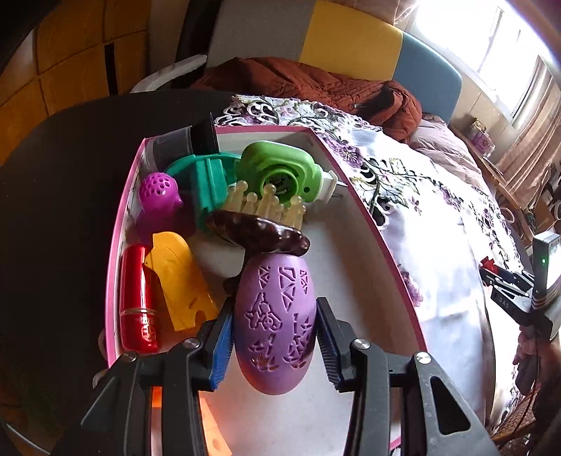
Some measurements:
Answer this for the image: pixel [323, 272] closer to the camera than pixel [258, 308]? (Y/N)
N
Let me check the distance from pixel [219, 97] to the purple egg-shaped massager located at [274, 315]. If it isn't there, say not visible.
376 mm
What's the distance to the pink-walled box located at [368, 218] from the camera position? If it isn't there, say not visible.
161 mm
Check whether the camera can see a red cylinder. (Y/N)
Y
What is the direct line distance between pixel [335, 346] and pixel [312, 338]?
21 mm
